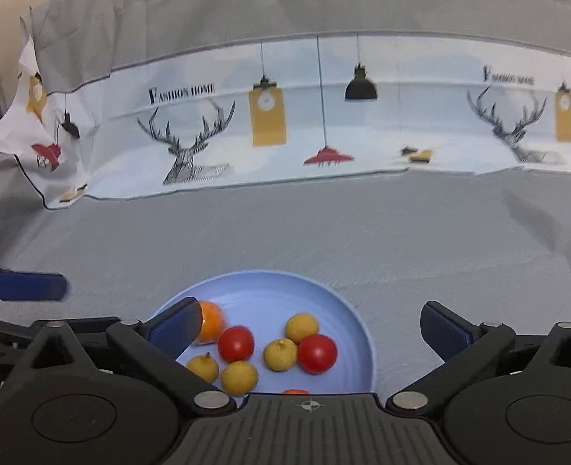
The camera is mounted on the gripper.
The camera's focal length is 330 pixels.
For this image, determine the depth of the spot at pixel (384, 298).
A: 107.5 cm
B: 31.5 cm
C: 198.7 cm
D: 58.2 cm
B
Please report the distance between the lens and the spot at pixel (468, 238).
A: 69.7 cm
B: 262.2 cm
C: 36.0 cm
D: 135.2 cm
C
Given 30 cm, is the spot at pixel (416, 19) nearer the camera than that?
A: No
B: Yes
A
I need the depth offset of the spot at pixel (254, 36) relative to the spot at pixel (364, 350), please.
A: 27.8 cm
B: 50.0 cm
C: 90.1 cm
A
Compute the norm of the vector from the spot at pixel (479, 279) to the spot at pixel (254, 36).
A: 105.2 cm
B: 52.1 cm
B
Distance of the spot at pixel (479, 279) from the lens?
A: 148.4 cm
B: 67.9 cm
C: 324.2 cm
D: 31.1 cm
D
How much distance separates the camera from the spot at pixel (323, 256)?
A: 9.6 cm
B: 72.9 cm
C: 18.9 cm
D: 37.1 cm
D
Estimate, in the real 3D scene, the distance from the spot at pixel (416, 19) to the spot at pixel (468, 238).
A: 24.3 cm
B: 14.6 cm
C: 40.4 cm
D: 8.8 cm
C
